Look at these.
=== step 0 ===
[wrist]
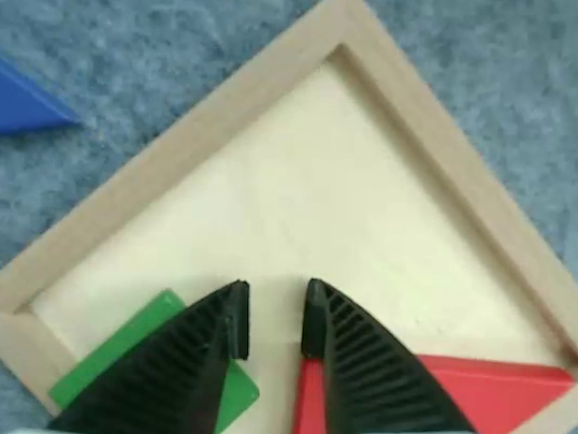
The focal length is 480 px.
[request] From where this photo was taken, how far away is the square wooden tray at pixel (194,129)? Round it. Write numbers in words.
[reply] four inches
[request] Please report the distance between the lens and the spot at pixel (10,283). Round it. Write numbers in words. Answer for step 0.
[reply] five inches
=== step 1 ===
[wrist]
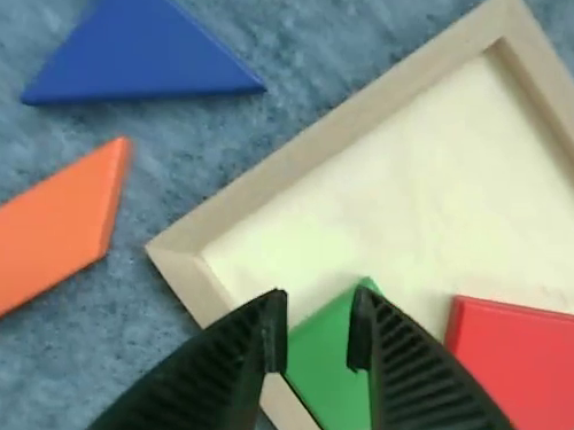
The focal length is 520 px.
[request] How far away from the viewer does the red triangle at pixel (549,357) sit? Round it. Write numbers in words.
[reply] five inches
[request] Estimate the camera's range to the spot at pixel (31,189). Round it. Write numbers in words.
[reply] six inches
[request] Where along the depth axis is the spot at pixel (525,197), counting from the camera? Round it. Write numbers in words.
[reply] six inches
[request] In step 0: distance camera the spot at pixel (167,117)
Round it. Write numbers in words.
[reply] five inches
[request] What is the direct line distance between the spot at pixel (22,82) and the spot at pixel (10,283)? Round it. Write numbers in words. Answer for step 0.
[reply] two inches
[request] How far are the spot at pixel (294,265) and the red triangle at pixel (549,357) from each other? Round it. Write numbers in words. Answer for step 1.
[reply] three inches
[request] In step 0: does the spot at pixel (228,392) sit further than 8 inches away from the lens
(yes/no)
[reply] no
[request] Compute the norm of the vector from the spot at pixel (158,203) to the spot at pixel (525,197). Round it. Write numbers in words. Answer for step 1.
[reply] four inches
